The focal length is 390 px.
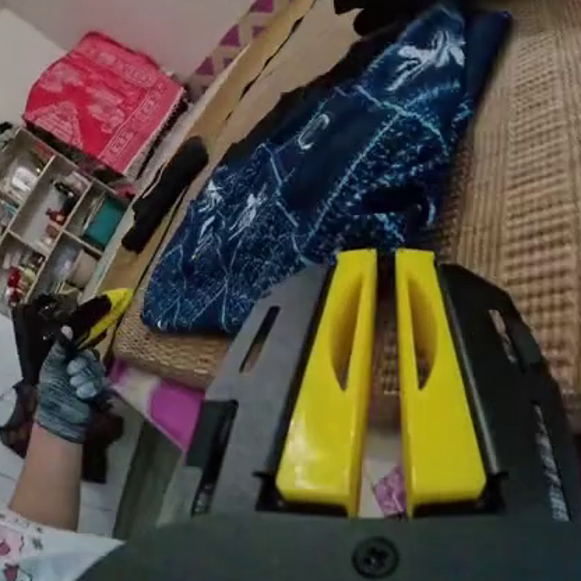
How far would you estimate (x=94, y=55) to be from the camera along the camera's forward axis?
2809 millimetres

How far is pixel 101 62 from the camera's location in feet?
9.295

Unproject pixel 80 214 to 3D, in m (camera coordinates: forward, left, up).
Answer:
(3.082, 1.766, 0.580)

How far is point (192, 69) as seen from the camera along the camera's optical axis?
9.637ft

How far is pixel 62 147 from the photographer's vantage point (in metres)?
2.821

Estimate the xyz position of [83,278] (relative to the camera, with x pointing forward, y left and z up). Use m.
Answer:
(3.012, 1.665, 0.067)

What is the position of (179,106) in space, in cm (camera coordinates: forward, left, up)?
(311.4, 99.6, 150.1)

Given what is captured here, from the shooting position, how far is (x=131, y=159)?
2.932m

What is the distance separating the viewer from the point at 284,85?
0.777 metres

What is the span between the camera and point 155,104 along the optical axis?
9.842 ft

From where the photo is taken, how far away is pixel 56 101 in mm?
2702

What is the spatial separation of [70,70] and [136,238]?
275.1 centimetres

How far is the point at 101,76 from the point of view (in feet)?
9.282
